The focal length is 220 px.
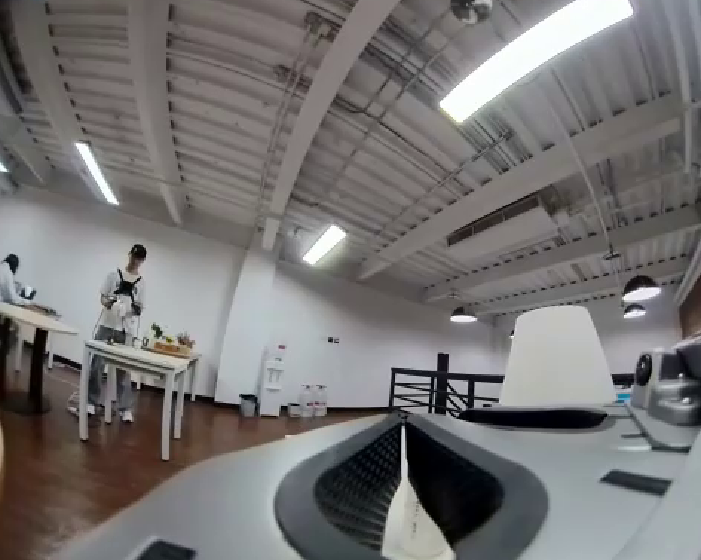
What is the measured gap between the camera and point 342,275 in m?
4.545

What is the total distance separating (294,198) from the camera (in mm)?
3100

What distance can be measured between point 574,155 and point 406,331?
439.3 cm

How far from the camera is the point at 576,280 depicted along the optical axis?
10.944ft

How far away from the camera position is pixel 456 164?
206.0cm

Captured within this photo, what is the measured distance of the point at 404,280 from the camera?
17.188 feet

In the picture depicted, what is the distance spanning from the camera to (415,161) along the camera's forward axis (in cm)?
217.1

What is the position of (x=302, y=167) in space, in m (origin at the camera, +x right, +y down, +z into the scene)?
(-0.589, -1.313, 2.541)

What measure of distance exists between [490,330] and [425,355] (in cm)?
262.0

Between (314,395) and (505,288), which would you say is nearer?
(314,395)

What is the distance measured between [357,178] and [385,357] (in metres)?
3.490

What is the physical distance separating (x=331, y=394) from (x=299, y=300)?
1824 millimetres

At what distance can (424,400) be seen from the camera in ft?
12.584

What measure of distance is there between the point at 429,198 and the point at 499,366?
222.69 inches

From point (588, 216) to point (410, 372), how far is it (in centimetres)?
318.4

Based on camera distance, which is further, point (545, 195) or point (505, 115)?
point (545, 195)

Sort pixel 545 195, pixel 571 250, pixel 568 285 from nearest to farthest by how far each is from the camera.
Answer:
1. pixel 545 195
2. pixel 571 250
3. pixel 568 285

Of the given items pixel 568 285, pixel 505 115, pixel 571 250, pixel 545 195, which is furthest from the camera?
pixel 568 285

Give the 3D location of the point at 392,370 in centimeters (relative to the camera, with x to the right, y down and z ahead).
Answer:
(59.6, 133.5, 307.4)

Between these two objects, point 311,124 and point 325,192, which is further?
point 325,192

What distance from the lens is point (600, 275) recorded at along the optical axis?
293.6cm

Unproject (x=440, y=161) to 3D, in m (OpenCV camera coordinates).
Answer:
(0.880, -1.262, 2.084)

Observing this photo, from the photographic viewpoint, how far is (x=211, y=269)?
360.2 cm
